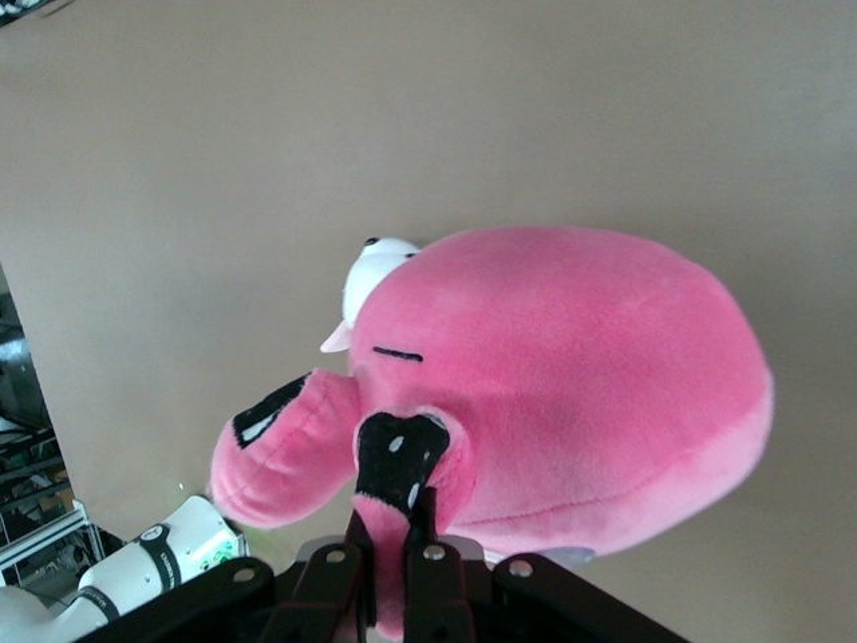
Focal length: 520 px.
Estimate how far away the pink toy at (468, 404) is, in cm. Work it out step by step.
Actual size ≈ 22.1 cm
Edges: (215, 502), (734, 303)
Apparent size = √((734 − 215)² + (502 − 303)²) = 556 px
Distance = focal length × actual size / apparent size = 520 × 22.1 / 556 = 20.7 cm
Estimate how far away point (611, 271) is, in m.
0.217
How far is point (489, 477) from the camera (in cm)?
17.9
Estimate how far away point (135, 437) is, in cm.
117.0
